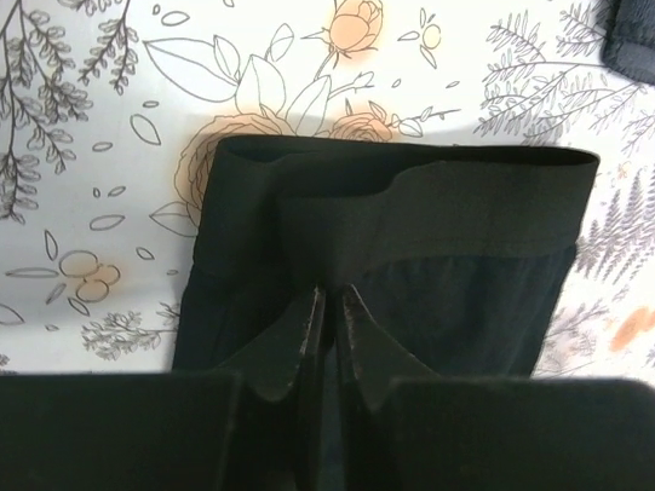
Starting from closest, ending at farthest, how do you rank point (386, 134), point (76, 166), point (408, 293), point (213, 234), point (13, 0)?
point (13, 0) < point (76, 166) < point (213, 234) < point (386, 134) < point (408, 293)

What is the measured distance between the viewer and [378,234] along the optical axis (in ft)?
0.55

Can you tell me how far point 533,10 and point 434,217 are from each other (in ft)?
0.27

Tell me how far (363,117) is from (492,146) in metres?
0.07

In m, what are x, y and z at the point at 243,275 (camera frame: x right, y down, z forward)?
(-0.026, 0.009, 0.152)

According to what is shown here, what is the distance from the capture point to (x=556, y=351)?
0.32 meters

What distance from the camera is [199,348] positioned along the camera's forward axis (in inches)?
6.27

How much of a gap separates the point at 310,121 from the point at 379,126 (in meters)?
0.03

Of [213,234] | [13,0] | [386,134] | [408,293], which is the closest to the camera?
[13,0]

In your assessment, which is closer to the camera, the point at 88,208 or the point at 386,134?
the point at 88,208

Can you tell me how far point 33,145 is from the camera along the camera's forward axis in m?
0.11

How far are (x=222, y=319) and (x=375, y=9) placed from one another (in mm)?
107

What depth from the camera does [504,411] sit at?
0.105 feet

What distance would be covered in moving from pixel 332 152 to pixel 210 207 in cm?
4.2

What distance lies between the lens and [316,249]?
0.481 feet

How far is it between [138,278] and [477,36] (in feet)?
0.45

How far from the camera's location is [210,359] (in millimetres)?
160

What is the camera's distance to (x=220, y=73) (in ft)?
0.41

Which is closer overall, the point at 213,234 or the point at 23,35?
the point at 23,35

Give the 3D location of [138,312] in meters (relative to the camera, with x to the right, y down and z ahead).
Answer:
(-0.058, 0.021, 0.148)

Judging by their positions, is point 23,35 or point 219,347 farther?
point 219,347

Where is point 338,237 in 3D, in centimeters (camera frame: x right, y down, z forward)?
(0.3, -0.2, 14.6)

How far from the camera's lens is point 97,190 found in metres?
0.12
